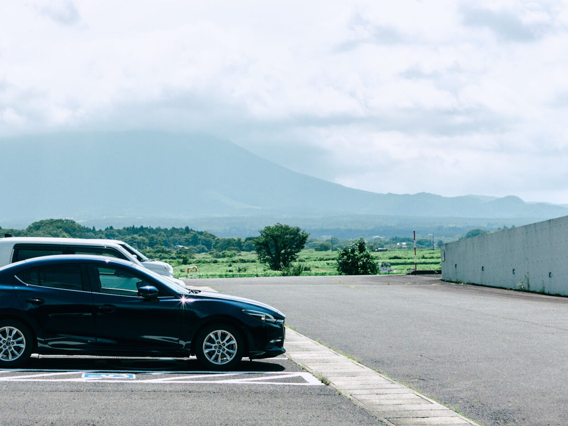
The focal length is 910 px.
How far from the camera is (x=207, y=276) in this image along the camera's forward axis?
4870cm

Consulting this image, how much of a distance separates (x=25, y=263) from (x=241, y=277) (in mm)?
35590

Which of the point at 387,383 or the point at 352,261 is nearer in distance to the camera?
the point at 387,383

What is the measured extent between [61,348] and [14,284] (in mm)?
1048

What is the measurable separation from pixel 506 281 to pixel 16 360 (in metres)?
27.0

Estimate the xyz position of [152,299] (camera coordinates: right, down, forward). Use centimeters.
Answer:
(-168, 111, 1150)

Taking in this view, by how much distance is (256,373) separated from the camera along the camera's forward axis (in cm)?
1123

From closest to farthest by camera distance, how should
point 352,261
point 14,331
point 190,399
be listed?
point 190,399 < point 14,331 < point 352,261

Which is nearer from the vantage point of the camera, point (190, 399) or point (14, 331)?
point (190, 399)

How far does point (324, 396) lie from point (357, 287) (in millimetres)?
24872

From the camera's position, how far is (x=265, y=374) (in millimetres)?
11161

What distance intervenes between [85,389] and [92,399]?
602 mm

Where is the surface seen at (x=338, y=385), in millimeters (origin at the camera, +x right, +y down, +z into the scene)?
(592, 1947, 10406)

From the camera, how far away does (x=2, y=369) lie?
11010 millimetres

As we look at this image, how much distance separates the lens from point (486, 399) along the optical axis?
9.70 m

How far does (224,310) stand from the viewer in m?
11.5

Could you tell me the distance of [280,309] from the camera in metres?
21.5

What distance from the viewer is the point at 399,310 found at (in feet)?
70.5

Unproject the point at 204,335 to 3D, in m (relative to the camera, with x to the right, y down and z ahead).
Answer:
(-1.02, 1.56, 11.51)

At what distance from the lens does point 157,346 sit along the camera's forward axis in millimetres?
11421

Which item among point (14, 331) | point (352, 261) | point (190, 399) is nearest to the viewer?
point (190, 399)

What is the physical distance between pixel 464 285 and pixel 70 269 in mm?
29593
